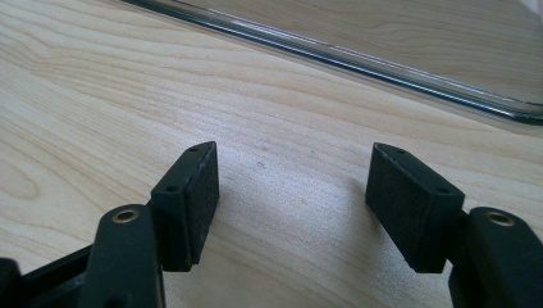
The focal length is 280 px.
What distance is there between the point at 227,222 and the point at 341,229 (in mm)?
41

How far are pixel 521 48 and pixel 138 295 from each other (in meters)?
0.199

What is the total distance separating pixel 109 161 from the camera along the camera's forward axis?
113 mm

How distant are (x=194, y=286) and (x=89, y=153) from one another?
0.071 m

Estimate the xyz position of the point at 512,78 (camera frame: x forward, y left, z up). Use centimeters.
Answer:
(13.5, -11.8, 3.6)

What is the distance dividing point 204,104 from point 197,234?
7.2 centimetres

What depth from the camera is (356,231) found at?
0.326 feet

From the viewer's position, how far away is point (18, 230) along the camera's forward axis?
100 mm

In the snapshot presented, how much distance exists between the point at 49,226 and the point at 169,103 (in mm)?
66

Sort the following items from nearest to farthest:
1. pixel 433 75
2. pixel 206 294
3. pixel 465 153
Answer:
pixel 206 294, pixel 465 153, pixel 433 75

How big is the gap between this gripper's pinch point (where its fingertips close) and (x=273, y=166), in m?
0.008

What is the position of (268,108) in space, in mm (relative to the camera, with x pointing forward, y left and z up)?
(127, 1, 21)

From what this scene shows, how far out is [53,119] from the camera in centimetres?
12.3

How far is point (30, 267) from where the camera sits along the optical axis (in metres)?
0.093

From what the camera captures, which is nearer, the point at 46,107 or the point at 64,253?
the point at 64,253

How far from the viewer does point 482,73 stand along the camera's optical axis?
13.6 centimetres

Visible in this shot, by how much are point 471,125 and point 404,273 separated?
0.075 meters

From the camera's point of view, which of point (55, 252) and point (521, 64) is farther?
point (521, 64)

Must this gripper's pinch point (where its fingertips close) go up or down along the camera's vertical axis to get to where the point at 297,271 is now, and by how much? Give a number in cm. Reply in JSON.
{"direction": "down", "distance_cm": 3.3}

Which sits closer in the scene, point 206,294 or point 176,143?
point 206,294

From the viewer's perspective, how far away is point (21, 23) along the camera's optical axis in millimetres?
156

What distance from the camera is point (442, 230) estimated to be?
6.6 cm

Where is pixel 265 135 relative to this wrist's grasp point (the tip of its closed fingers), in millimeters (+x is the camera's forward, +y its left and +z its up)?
(7, 11, 14)

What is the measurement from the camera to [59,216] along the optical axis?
0.102 m

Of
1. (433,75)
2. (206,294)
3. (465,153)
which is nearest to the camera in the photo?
(206,294)

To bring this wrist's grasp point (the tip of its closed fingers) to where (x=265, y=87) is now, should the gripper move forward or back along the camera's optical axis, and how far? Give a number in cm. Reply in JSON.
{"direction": "forward", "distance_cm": 2.0}

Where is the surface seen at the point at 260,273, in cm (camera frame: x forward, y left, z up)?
(9.3, 0.3, -4.0)
